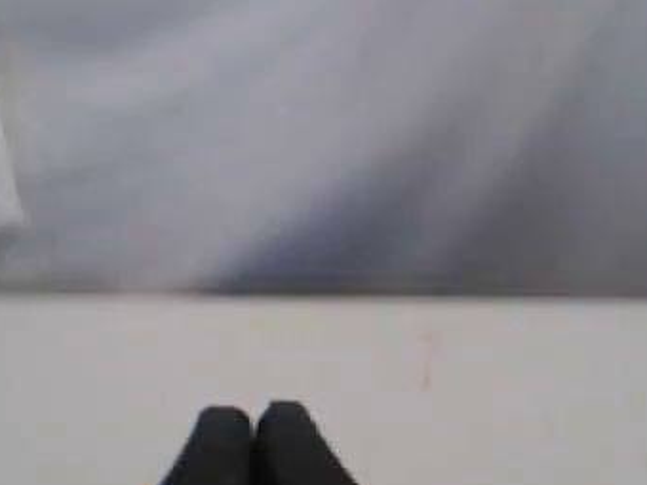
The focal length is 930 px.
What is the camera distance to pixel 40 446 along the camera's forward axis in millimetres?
525

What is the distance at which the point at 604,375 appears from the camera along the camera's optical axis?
608 mm

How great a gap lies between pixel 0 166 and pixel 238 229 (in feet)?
0.69

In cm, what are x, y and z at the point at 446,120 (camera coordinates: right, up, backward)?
(10.1, 10.1, -79.2)

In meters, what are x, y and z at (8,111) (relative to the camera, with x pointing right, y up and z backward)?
(-0.270, 0.113, -0.787)

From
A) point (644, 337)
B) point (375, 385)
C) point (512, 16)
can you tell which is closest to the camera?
point (375, 385)

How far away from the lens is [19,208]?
2.659 ft

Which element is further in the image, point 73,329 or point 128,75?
point 128,75

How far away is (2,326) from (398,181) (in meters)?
0.35

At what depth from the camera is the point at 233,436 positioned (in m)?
0.12

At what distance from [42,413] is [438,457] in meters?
0.24

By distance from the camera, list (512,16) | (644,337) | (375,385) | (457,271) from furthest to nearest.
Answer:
(457,271) > (512,16) > (644,337) > (375,385)

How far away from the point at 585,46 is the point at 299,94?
9.04 inches

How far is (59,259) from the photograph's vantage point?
0.83m

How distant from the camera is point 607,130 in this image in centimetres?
80.0

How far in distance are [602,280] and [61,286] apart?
1.577 feet

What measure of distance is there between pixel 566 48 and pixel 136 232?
39.0 cm

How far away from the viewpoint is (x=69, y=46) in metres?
0.77

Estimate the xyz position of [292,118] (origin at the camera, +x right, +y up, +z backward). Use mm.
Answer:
(-27, 104, -788)

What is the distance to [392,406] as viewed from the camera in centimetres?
57.1

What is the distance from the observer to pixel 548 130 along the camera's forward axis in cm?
79.9

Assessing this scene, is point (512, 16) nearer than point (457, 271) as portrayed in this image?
Yes
